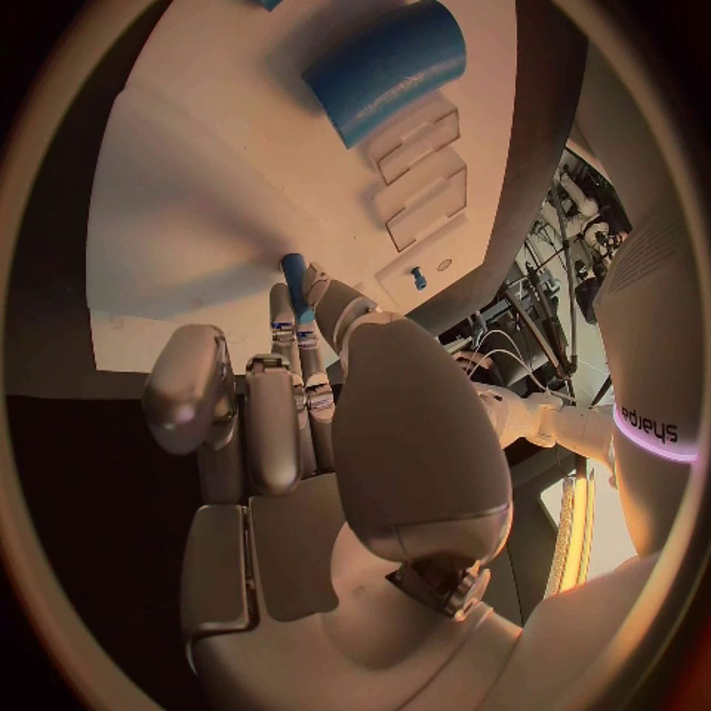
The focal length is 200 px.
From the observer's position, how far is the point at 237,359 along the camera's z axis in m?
0.234

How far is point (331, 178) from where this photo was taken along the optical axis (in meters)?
0.102

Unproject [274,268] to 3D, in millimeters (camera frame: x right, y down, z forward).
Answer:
(-59, -54, 144)

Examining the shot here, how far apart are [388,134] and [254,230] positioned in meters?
0.094

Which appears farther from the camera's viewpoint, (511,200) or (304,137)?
(511,200)

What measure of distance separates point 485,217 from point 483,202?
28 mm

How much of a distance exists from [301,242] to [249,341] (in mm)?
125

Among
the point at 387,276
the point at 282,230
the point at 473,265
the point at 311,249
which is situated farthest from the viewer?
the point at 473,265

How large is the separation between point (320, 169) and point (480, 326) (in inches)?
56.37

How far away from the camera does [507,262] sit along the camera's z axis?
344 millimetres

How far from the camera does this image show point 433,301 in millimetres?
360

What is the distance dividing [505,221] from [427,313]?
22.3 cm

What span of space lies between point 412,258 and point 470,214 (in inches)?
3.04

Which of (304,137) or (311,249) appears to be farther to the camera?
(311,249)

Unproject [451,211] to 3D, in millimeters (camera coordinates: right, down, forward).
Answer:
(81, -92, 133)

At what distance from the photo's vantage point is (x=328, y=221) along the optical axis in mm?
128

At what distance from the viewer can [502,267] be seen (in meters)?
0.360

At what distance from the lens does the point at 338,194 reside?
0.374 feet

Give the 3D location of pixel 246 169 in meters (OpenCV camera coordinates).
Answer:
(-0.052, -0.075, 0.077)

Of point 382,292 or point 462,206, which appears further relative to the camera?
point 382,292

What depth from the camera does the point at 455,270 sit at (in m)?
0.270

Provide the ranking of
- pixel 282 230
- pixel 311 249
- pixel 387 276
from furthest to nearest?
pixel 387 276
pixel 311 249
pixel 282 230

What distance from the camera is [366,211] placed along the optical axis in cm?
13.3
